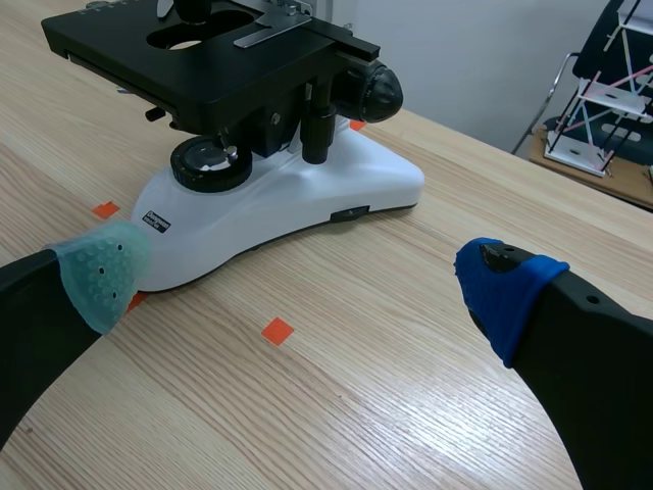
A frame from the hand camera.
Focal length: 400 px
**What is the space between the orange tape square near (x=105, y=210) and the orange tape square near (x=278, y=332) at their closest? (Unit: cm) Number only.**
19.5

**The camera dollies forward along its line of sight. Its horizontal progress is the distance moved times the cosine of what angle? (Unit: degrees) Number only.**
49

